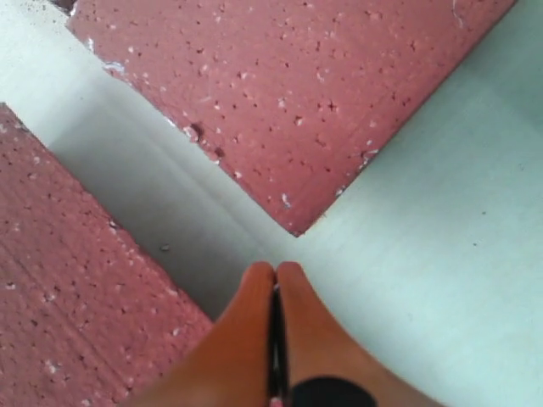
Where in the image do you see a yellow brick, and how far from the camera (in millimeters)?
Not in view
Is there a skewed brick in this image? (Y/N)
Y
